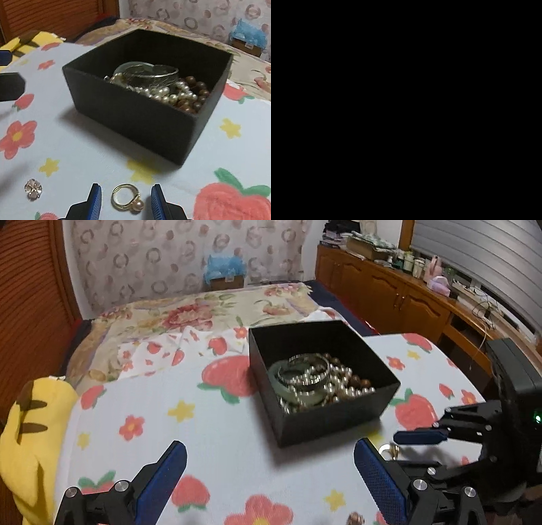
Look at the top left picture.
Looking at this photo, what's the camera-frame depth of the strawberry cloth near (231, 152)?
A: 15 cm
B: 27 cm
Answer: A
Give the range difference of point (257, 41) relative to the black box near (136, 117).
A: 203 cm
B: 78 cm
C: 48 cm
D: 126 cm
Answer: D
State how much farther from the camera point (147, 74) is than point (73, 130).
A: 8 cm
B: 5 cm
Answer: B
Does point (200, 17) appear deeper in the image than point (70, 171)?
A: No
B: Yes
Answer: B
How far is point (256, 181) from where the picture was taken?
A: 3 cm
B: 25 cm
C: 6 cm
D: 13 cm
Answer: D
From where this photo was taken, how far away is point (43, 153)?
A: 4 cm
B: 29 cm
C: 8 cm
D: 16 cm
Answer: D
